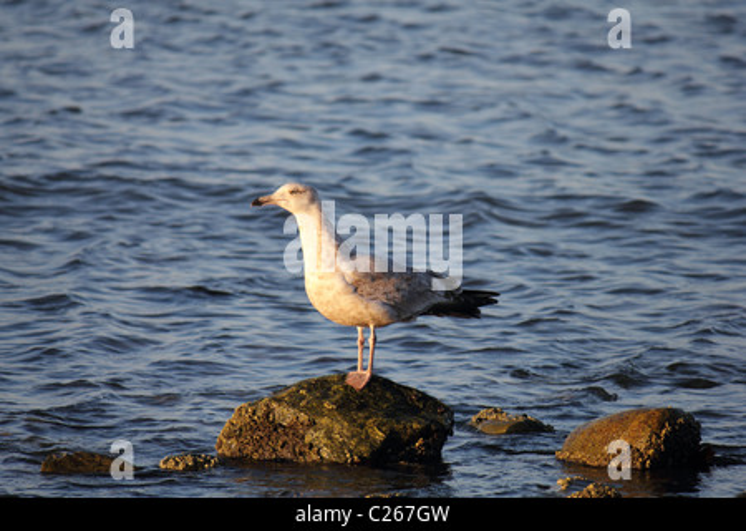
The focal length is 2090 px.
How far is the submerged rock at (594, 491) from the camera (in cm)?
1402.3
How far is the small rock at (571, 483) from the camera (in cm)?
1472.3
